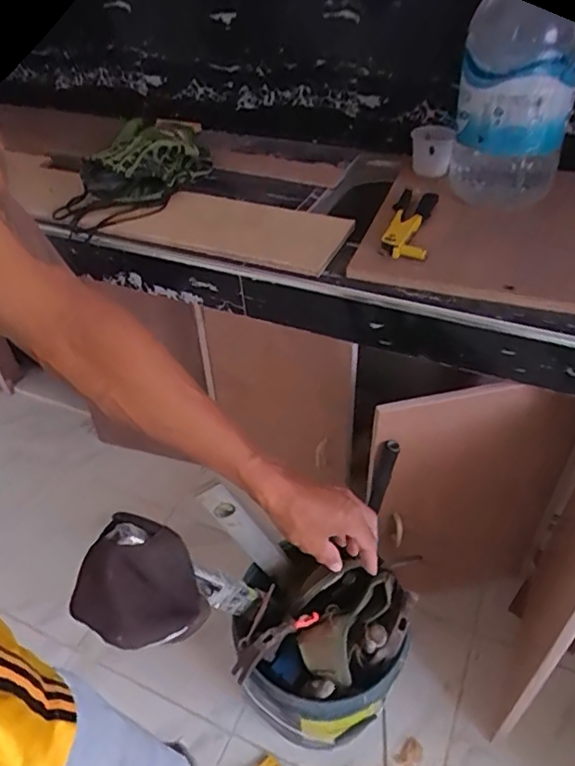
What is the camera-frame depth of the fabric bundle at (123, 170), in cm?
109.4
